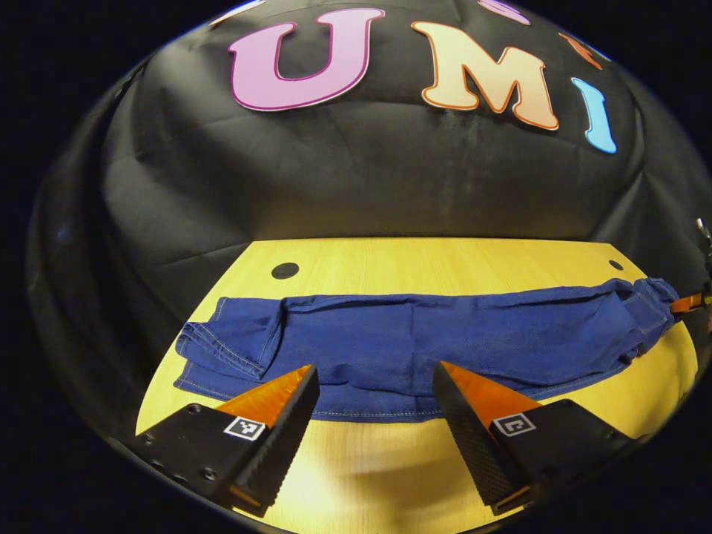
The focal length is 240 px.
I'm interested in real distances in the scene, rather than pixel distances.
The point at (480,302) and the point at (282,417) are 31 centimeters apart.
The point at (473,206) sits 45 centimeters from the camera.
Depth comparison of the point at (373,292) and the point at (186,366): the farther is the point at (373,292).
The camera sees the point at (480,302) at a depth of 31 centimeters.
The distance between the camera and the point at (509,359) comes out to 21 centimeters.
